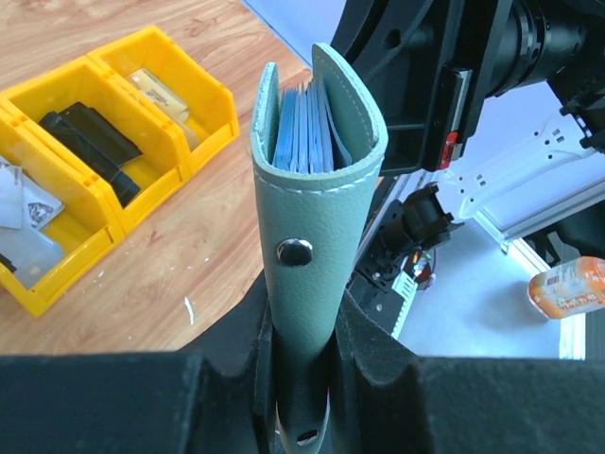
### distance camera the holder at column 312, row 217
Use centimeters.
6.9

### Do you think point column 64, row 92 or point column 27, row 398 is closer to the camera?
point column 27, row 398

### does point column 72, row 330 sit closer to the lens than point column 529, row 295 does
yes

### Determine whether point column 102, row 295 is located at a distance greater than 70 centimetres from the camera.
no

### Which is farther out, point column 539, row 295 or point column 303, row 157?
point column 539, row 295

